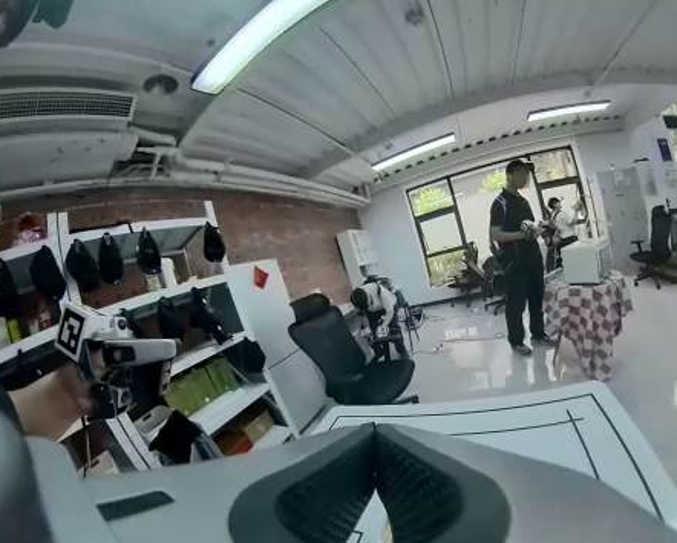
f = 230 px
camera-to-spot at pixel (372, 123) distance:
2.67m
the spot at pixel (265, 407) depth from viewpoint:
1.72m
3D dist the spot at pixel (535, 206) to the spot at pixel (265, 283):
4.86m
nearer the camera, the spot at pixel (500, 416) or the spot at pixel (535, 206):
the spot at pixel (500, 416)
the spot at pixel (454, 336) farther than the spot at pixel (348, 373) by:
1.12m
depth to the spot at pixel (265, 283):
1.93m
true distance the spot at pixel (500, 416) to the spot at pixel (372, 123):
3.16m
